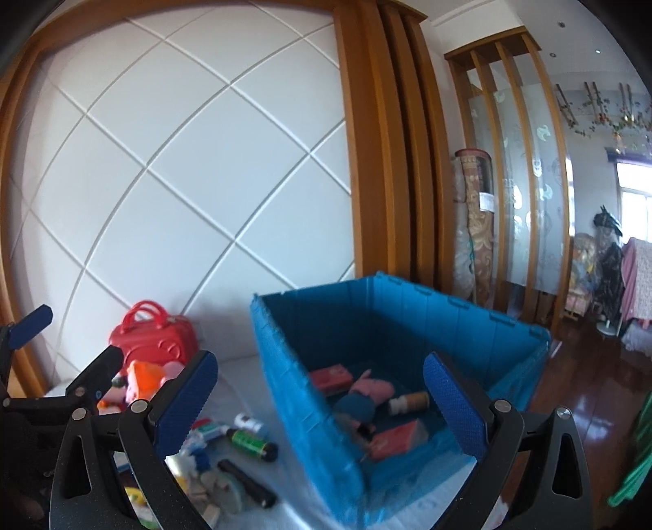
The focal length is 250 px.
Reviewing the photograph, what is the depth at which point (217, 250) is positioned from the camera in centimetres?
80.3

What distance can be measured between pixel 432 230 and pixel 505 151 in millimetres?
811

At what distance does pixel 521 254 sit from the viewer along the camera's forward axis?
42.97 inches

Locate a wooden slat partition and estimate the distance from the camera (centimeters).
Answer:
[509, 163], 102.9 centimeters

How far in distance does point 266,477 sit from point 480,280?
125.2 cm

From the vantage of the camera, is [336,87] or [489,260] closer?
[336,87]

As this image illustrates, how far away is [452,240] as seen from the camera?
103.3cm

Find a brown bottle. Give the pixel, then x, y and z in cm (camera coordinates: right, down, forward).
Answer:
(410,402), at (22.3, 31.1, 54.8)

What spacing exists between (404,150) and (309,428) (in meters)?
0.944

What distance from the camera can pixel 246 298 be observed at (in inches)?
34.45

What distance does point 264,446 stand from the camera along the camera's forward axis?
439 millimetres

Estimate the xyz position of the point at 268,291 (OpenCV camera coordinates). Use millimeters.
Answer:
(-192, 49, 905)

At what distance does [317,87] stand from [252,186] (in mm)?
506

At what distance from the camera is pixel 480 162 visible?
3.305 feet

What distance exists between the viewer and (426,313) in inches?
22.94

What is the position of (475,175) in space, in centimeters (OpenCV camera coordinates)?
(78.7, -52.2, 102.7)

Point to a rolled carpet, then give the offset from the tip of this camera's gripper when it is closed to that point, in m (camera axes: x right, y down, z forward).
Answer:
[477,228], offset (0.792, -0.287, 0.953)

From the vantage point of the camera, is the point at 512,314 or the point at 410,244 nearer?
the point at 410,244

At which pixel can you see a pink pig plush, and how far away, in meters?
(373, 389), 0.578 meters

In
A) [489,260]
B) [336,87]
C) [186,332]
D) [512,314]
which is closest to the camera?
[186,332]

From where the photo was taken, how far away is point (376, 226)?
90.0cm
